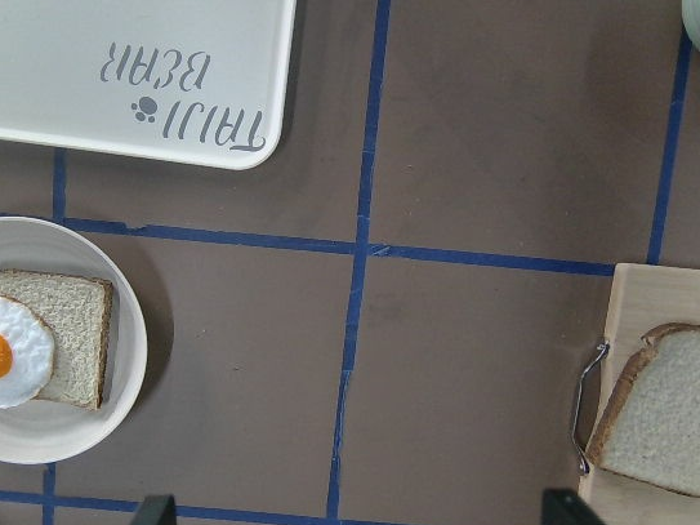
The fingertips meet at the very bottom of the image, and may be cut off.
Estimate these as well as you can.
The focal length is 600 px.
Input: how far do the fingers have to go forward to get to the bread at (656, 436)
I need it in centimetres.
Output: approx. 31.0 centimetres
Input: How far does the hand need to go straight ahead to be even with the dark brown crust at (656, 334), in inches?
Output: approx. 12.4 inches
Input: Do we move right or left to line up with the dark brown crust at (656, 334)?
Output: right
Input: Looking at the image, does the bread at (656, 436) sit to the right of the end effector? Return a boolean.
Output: true
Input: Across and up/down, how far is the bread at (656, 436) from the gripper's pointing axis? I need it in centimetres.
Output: 26.4 centimetres to the right and 9.5 centimetres down
